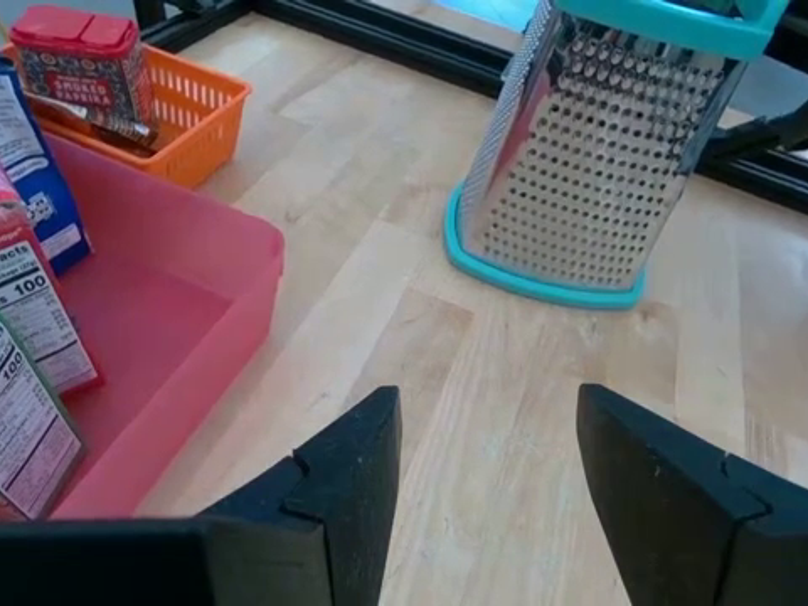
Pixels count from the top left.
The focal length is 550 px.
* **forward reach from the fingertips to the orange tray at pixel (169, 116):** 13.2 inches
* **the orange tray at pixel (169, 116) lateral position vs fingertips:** 8.3 inches left
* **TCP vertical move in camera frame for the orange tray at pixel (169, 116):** up
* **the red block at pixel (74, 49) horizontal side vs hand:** left
